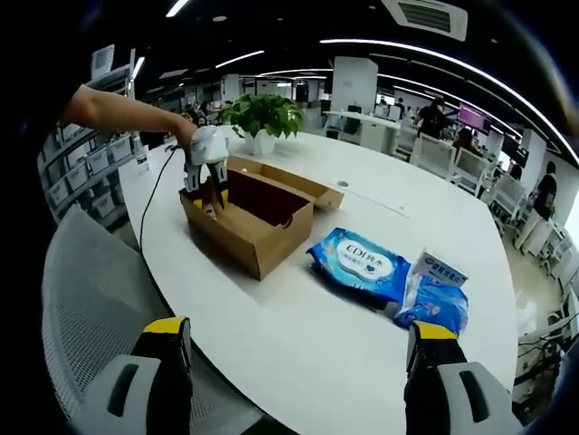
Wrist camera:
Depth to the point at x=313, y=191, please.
about 0.525m
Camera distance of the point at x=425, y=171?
about 0.851m
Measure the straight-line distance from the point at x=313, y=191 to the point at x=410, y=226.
about 0.290m
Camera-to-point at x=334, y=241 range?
about 0.359m
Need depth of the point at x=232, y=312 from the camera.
about 0.277m
